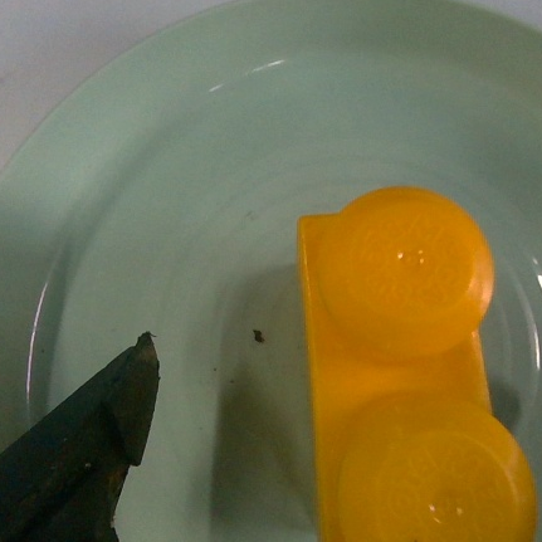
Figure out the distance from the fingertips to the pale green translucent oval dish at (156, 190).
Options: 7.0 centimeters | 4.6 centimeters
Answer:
7.0 centimeters
